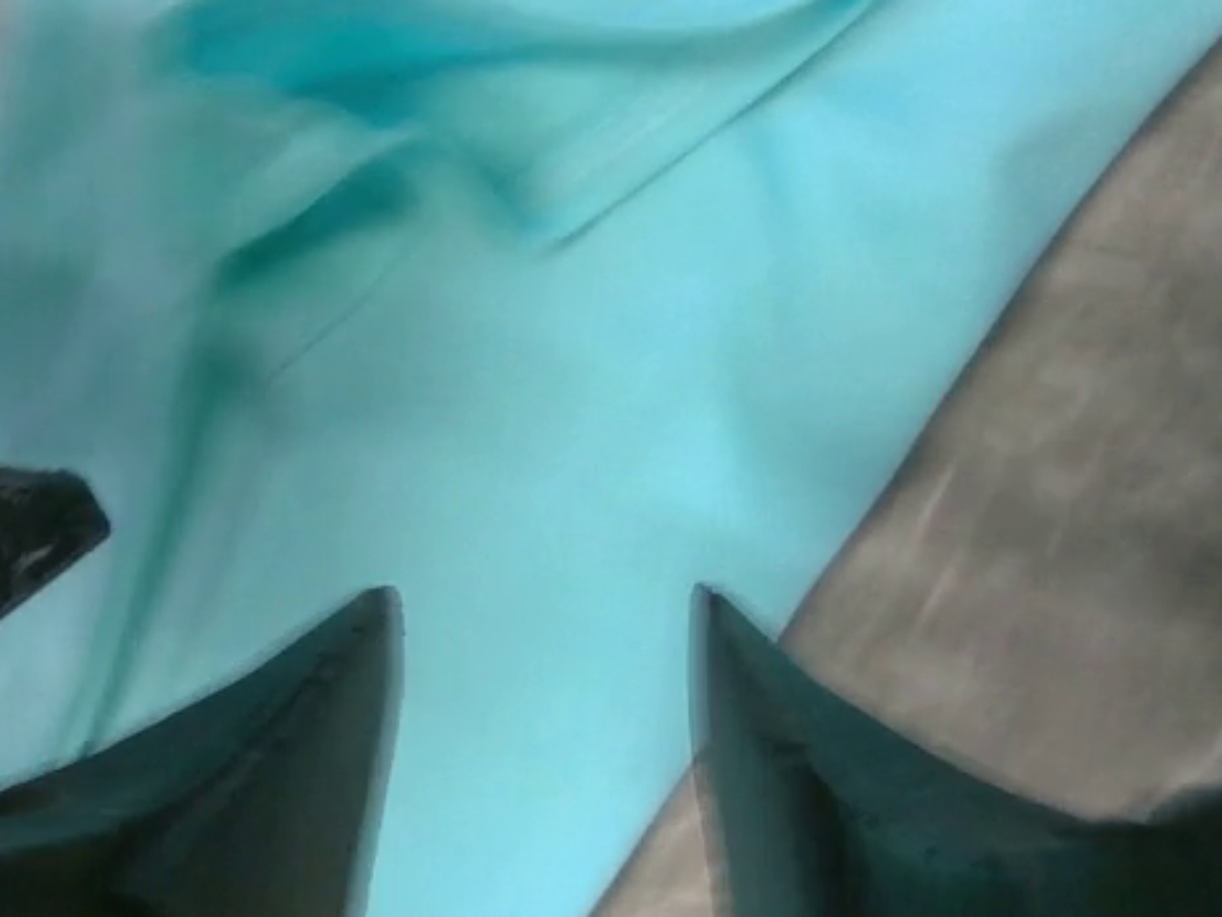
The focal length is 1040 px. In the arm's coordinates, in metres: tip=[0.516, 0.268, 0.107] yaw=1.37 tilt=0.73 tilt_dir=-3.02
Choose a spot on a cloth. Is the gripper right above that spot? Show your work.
Cloth: at (508, 240)
Where the gripper would land: (665, 498)
Error right in the picture ≈ -0.035 m
Error up in the picture ≈ 0.056 m
Picture right, in the arm's axes = (cos(yaw), sin(yaw)) = (cos(1.37), sin(1.37)) = (0.199, 0.980)
Picture up, in the arm's axes = (-sin(yaw), cos(yaw)) = (-0.980, 0.199)
Move = error right · picture right + error up · picture up = -0.035 · (0.199, 0.980) + 0.056 · (-0.980, 0.199) = (-0.062, -0.023) m
Target = tip + move = (0.516, 0.268) + (-0.062, -0.023) = (0.454, 0.245) m
Length of the move = √((-0.062)² + (-0.023)²) = 0.066 m
Lined up (within 0.02 m)? 0.066 ≥ 0.02, so no
